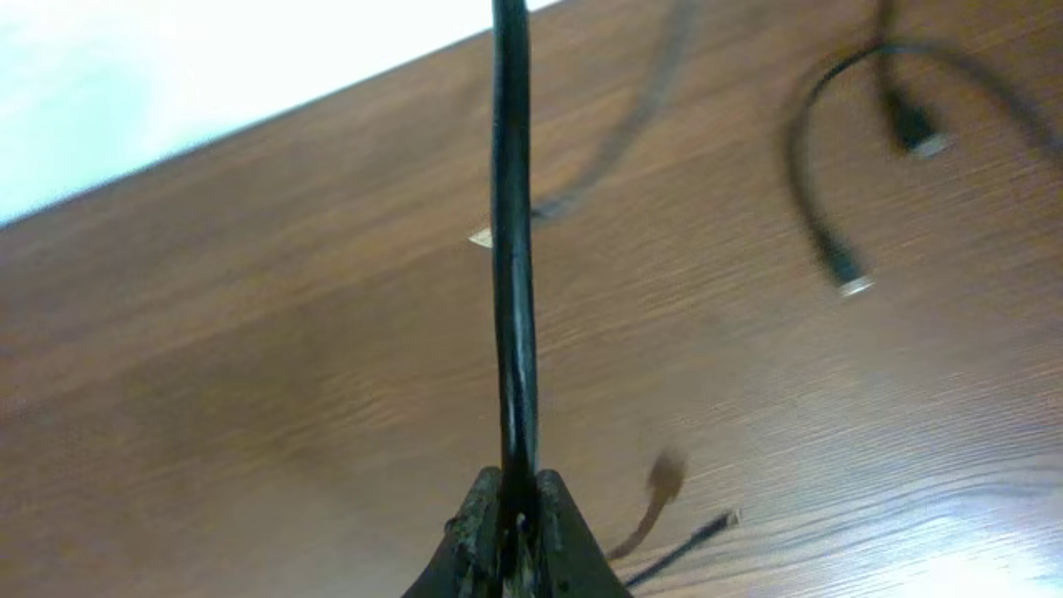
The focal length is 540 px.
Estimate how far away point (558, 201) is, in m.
0.384
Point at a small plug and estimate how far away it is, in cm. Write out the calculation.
Position in the image: (920, 138)
Edges: (890, 88), (931, 156)
Span in the image = √((931 − 890)² + (156 − 88)²) = 79 px
Actual span ≈ 5.4 cm
Depth = focal length × actual span / span in the image = 540 × 5.4 / 79 = 36.9 cm
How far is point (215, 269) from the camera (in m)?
0.413
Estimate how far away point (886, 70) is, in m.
0.365
